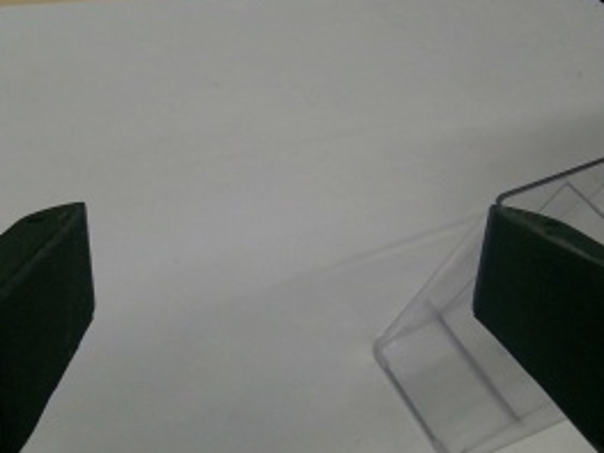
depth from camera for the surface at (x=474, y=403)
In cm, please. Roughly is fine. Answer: 23 centimetres
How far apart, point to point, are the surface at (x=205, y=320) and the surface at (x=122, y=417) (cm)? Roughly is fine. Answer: 5 centimetres
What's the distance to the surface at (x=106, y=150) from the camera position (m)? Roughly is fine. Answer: 0.26 metres
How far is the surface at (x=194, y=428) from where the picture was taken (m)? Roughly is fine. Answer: 0.19 metres
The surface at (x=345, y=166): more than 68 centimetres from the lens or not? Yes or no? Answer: no
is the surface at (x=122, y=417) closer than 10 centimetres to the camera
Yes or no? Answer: no
